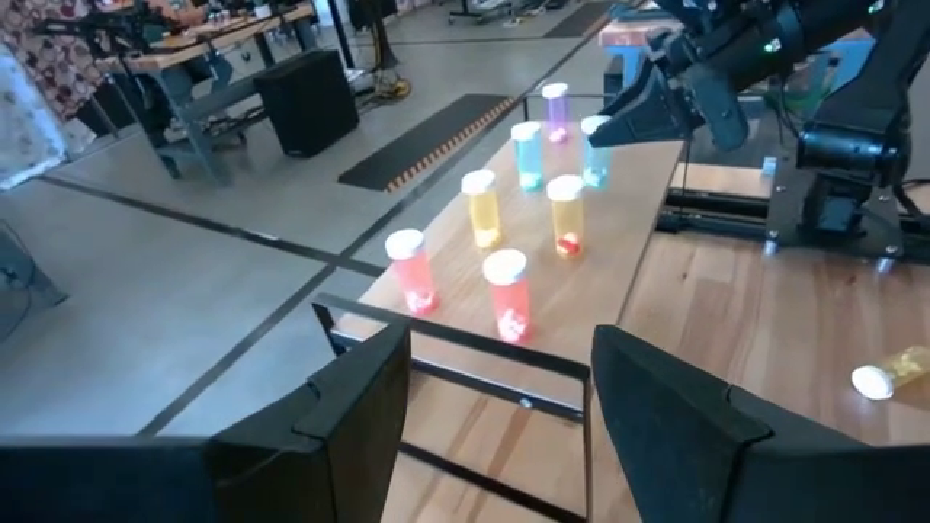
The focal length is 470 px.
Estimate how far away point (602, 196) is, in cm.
43.5
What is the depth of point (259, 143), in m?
3.627
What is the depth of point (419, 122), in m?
3.398
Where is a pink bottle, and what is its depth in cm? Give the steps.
Location: (504, 263)
Edges: (493, 297), (528, 295)
Size in pixels = sqrt((528 - 493)^2 + (297 - 295)^2) = 35 px
True size: about 2.2 cm
Depth = focal length * true size / size in pixels = 470 * 2.2 / 35 = 29.5 cm
